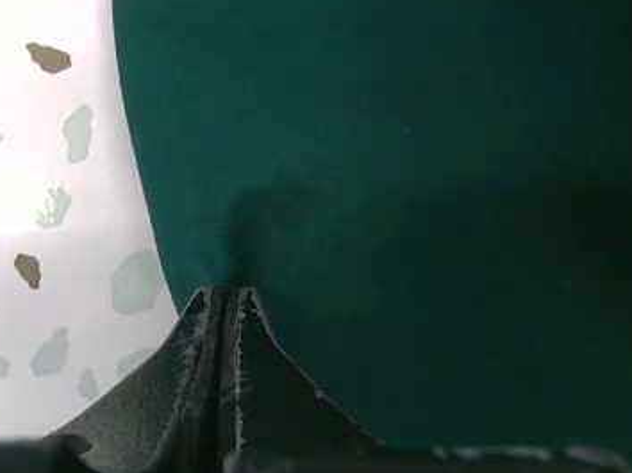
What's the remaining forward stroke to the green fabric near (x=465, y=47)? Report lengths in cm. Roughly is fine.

8 centimeters

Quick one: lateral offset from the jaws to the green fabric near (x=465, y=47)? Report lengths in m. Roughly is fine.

right: 0.06 meters

